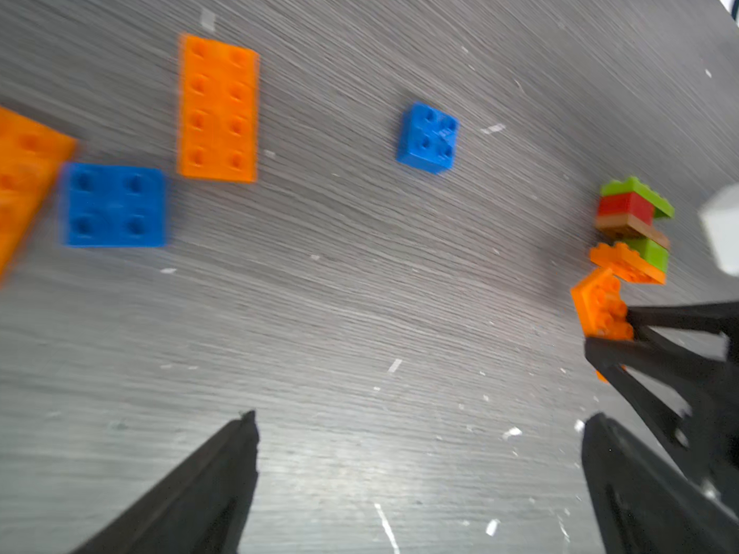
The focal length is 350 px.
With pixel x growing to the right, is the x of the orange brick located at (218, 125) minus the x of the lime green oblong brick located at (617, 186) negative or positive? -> Negative.
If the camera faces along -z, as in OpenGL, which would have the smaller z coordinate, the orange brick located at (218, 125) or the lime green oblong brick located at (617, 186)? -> The lime green oblong brick.
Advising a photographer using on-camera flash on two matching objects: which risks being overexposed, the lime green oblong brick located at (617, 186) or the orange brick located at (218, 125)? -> The orange brick.
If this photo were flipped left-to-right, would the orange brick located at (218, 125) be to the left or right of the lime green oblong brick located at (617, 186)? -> Right.
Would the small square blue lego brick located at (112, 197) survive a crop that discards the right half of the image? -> Yes.
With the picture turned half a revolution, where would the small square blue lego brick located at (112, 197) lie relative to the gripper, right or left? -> Right.
